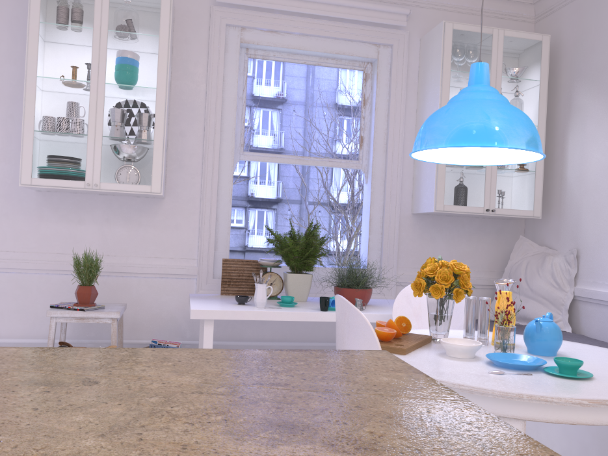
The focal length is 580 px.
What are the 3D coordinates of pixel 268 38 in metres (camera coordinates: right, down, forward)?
(-0.26, -1.35, 4.12)

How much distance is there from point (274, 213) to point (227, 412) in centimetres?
688

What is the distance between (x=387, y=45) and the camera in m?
4.31

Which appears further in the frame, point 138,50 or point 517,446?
point 138,50

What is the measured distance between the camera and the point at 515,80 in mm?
4049

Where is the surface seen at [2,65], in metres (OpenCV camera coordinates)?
(-1.95, -1.05, 3.73)

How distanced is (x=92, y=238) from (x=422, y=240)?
2352 millimetres

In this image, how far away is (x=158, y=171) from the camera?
3.55 metres

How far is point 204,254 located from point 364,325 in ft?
7.90

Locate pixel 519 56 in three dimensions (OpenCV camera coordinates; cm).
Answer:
(151, -120, 405)

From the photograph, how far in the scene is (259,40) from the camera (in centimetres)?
411

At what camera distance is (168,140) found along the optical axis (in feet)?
13.0

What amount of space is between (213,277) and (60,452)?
11.8 feet

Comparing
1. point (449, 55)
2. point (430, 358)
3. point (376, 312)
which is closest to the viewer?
point (430, 358)

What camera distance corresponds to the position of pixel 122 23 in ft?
11.5

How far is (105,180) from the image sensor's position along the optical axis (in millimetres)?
3485

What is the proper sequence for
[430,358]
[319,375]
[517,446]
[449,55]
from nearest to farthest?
[517,446]
[319,375]
[430,358]
[449,55]

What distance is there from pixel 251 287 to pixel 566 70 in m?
2.70

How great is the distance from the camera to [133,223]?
3899 mm

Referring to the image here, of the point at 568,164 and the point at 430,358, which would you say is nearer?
the point at 430,358

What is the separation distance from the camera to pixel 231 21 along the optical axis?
4.04 meters

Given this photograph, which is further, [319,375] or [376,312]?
[376,312]

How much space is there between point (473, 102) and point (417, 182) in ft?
6.25
